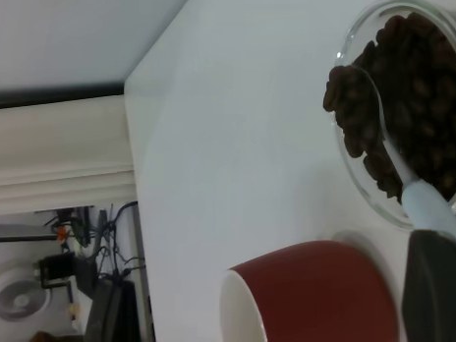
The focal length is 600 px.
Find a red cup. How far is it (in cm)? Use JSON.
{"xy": [319, 292], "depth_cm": 34.7}
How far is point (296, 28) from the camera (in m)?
0.436
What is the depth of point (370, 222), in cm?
37.6
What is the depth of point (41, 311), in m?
2.549
